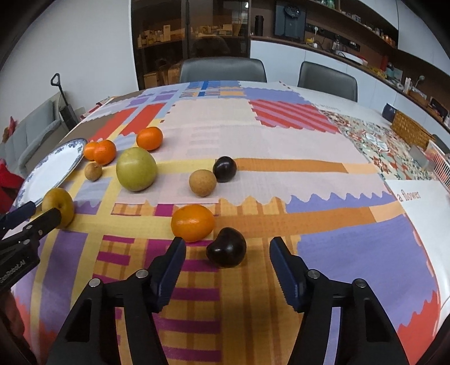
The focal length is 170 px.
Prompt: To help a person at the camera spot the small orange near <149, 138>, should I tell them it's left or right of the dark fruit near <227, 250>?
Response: left

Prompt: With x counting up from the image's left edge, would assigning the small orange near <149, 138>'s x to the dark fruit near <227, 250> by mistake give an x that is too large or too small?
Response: too small

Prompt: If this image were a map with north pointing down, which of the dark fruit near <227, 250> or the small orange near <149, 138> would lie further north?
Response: the dark fruit

